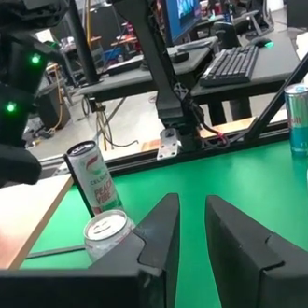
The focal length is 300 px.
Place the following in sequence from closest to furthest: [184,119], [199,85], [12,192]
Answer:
[12,192] < [184,119] < [199,85]

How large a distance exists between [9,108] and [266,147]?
0.524m

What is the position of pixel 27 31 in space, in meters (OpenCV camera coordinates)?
(-0.140, -0.136, 0.339)

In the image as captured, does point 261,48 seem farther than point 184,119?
Yes

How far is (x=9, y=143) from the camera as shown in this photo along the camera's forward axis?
0.335m

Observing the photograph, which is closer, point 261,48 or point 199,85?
point 199,85

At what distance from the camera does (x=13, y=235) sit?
362 mm

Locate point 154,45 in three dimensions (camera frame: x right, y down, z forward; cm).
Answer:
(0.1, -21.2, 59.0)

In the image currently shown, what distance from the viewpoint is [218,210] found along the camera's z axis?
8.9 centimetres

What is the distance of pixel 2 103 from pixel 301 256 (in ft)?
1.082

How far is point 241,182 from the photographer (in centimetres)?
57.3

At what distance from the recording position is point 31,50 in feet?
1.076

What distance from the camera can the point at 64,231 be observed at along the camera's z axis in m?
0.605

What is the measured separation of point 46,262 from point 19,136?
29.2cm

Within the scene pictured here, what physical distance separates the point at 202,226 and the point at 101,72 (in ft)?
3.086

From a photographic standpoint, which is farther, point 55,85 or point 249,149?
point 55,85

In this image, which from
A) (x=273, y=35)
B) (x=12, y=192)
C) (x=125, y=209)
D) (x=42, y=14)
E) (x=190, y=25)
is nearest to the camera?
(x=42, y=14)

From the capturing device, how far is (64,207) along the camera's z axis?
0.693m

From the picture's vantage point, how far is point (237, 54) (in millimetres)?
1196

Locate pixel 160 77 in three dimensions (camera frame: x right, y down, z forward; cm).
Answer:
(1.3, -15.9, 62.6)

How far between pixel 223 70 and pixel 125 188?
570 mm

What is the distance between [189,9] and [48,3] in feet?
3.257

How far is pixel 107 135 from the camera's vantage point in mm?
1428
